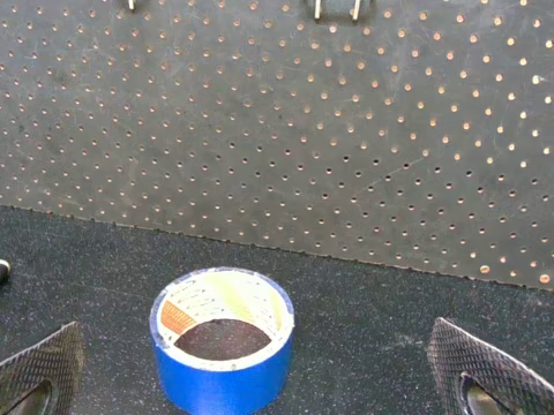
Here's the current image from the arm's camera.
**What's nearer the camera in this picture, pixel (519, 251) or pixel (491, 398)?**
pixel (491, 398)

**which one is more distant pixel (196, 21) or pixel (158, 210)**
pixel (158, 210)

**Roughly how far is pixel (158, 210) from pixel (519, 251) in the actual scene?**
13.5 inches

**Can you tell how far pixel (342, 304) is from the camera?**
12.7 inches

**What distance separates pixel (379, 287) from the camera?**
13.6 inches

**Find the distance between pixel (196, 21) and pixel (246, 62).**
2.0 inches

